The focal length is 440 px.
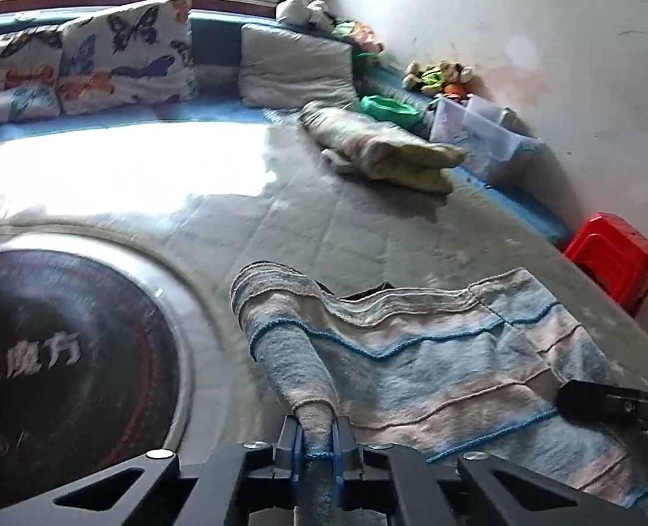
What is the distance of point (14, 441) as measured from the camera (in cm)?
16.3

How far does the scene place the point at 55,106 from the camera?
1332 mm

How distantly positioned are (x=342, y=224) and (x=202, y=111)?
4.732ft

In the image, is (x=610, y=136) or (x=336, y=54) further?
(x=336, y=54)

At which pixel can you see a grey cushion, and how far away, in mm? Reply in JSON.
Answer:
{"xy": [296, 65], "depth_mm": 1953}

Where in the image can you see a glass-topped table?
(137, 189)

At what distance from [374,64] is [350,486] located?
8.063ft

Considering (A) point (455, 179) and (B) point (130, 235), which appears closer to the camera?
(B) point (130, 235)

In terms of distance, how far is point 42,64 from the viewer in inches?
51.71

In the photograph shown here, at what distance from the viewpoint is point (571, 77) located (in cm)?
155.9

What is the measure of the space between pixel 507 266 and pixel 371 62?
6.937 feet

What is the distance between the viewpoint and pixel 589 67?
147.7 cm

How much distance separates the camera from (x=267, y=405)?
8.81 inches

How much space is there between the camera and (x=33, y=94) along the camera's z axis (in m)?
1.28

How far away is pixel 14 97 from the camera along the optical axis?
1.22 m

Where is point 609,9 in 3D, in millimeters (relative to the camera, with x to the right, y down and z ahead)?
(1178, -1115, 1327)

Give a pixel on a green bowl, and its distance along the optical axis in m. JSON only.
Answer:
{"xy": [386, 108], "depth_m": 1.888}

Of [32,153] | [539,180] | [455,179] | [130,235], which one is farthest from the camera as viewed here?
[539,180]

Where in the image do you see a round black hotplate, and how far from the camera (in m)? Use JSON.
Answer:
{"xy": [7, 372], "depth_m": 0.192}

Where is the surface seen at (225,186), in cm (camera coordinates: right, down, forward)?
(-9.4, -7.6, 41.6)

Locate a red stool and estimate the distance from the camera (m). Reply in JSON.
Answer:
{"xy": [613, 260], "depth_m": 1.228}

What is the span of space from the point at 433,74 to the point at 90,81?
156.3cm
